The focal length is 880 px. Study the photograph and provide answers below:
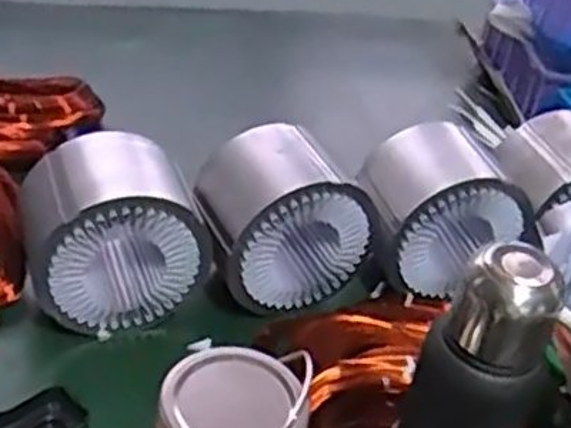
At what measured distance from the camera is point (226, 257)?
0.812 metres

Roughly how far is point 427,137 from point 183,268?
29.2 cm

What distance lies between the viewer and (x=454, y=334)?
0.520 meters

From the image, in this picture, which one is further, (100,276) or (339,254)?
(339,254)

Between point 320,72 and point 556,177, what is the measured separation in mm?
612

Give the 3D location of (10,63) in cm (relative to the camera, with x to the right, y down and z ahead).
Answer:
(-40.4, -22.1, 129.7)

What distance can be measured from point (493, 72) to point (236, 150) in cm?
69.8

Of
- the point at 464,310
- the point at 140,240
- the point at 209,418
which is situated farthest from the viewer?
the point at 140,240

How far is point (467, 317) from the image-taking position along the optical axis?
0.511m

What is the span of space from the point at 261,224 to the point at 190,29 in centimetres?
69.4

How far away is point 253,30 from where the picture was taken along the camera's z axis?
1432 millimetres

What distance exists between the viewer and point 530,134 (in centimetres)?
97.3

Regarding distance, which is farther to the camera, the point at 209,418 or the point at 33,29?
the point at 33,29

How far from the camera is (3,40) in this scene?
129.8 centimetres

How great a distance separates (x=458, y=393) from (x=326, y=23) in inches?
39.92

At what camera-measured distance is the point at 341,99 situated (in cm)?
143.1

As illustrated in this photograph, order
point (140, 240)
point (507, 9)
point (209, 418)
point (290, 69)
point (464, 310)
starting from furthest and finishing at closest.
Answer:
point (290, 69) → point (507, 9) → point (140, 240) → point (464, 310) → point (209, 418)

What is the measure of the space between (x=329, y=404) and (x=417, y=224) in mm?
208

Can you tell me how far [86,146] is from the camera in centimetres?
80.1

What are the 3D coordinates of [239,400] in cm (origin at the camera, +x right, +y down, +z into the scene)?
(-2.4, 9.8, 46.5)

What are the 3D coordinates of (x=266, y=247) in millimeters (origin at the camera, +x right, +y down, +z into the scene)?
(-18, 31, 817)

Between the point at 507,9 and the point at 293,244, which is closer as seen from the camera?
the point at 293,244

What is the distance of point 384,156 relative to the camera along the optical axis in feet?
2.996
